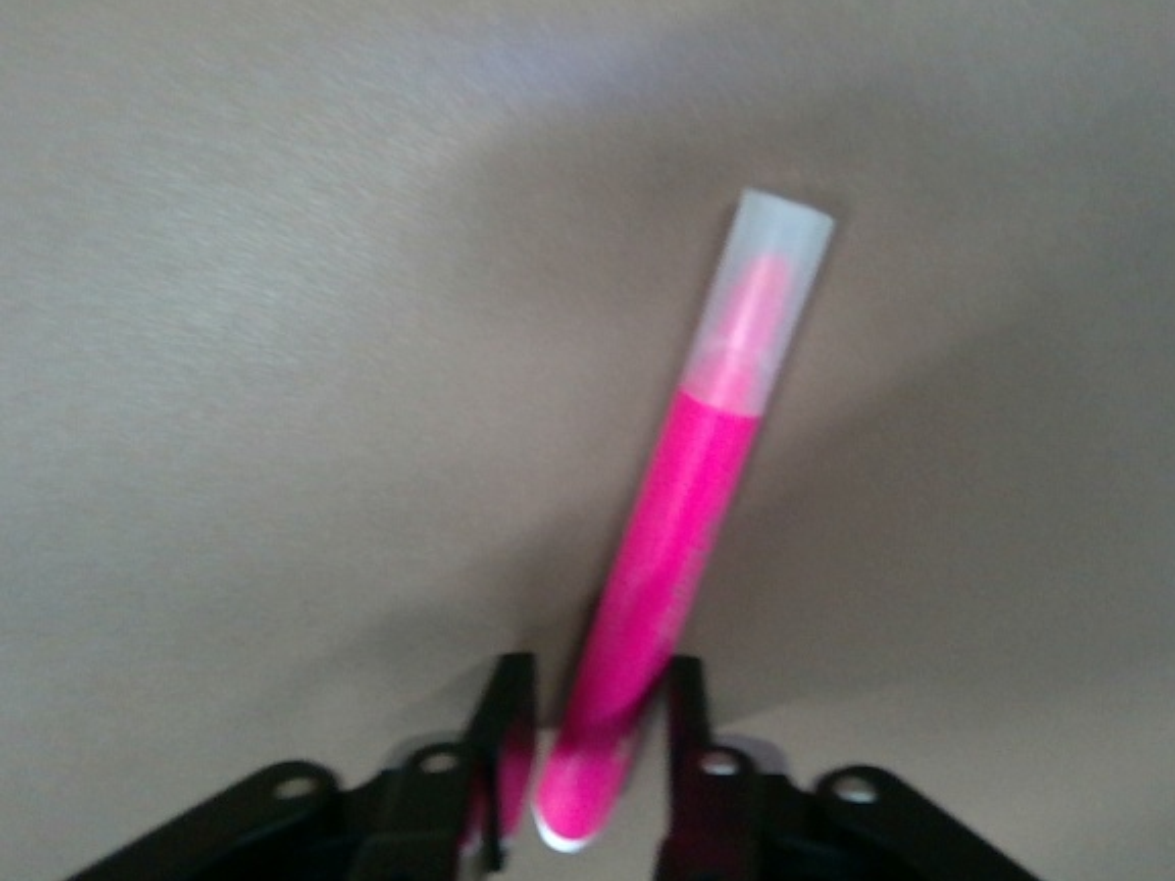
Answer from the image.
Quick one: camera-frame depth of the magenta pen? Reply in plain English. The depth is 5.2 inches.
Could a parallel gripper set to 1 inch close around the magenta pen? yep
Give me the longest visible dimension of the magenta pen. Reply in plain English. I'd put the magenta pen at 5.3 inches.
